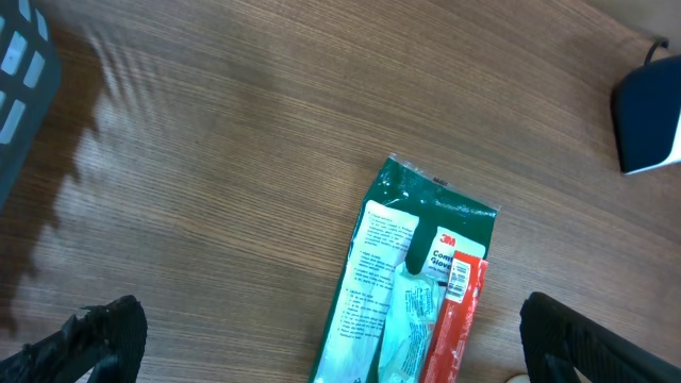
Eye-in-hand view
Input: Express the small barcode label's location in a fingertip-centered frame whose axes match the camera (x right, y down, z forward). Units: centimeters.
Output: (9.7, 3.4, 18.4)
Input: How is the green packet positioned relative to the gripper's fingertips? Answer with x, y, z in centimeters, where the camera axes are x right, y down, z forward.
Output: (7.3, -0.6, 21.8)
